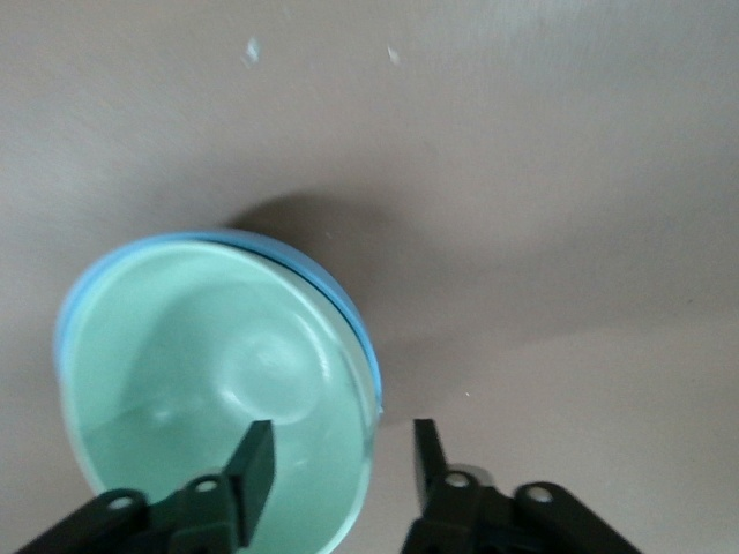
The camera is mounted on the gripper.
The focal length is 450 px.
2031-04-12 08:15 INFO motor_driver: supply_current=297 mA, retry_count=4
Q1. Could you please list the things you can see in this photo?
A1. A pale green bowl, a blue bowl and two black gripper fingers are in view over a plain greyish-beige surface.

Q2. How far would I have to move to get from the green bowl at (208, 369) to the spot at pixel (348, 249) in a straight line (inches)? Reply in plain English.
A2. Taking depth into account, the green bowl at (208, 369) and the spot at pixel (348, 249) are 3.5 in apart.

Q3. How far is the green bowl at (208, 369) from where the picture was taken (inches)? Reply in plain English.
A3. The green bowl at (208, 369) sits 8.4 in from the camera.

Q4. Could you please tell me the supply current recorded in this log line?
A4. The recorded supply current is 297 mA.

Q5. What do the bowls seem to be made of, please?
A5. Probably plastic

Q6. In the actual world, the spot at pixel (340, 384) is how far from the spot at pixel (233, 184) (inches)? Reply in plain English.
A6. A straight line from the spot at pixel (340, 384) to the spot at pixel (233, 184) would be 4.2 in long.

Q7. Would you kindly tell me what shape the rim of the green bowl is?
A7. The rim of the green bowl is round.

